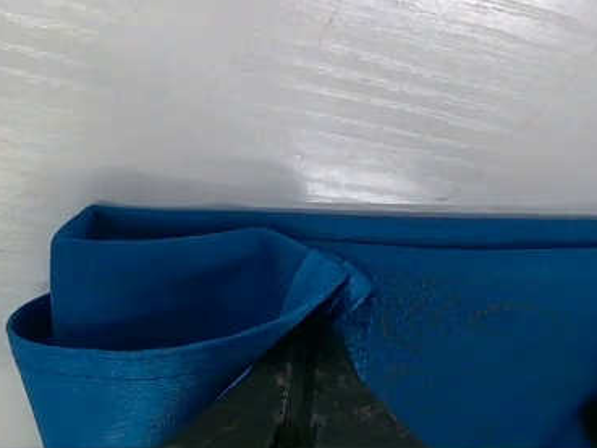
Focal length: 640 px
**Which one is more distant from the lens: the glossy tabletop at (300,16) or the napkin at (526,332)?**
napkin

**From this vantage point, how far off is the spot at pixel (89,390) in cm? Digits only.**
11.6

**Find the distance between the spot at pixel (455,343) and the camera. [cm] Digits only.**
16.3

